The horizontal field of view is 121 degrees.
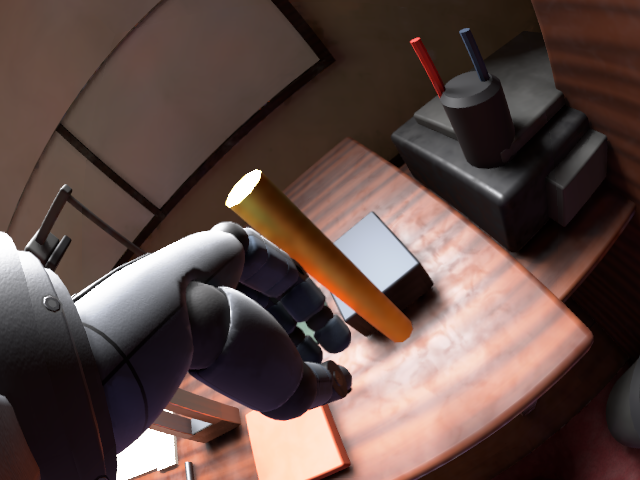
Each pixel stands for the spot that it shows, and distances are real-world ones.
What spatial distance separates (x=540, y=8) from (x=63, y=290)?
56.6 centimetres

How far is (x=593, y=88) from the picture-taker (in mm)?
291

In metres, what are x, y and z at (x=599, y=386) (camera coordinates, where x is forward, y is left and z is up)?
(0.583, -0.879, -0.461)

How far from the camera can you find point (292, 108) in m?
1.45

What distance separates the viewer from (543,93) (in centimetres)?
38.8

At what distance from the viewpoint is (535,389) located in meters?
0.23

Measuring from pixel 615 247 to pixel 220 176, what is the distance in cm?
164.5

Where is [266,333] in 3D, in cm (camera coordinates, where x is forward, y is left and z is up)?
(7.6, 1.4, -2.4)

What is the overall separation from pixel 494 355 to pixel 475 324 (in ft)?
0.15

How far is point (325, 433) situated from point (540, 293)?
12.17 inches

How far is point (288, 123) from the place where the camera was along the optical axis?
58.48 inches

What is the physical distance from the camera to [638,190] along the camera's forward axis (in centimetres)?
31.2

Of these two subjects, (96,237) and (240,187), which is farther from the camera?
(96,237)

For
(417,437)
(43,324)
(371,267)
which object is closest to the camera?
(43,324)

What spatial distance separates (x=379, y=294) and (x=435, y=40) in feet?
5.94

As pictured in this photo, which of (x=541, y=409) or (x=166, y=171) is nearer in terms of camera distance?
(x=541, y=409)

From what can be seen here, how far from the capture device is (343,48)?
4.388 ft

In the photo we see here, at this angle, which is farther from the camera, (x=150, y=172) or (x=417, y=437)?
(x=150, y=172)

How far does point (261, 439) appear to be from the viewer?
0.37 metres

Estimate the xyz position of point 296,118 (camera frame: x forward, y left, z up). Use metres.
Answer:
(1.483, 0.122, 0.629)

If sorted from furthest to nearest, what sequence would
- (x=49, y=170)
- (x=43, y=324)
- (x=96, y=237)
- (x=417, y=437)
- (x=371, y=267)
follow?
(x=96, y=237) > (x=49, y=170) > (x=371, y=267) > (x=417, y=437) > (x=43, y=324)

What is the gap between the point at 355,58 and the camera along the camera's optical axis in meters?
1.38

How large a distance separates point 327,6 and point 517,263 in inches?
58.28
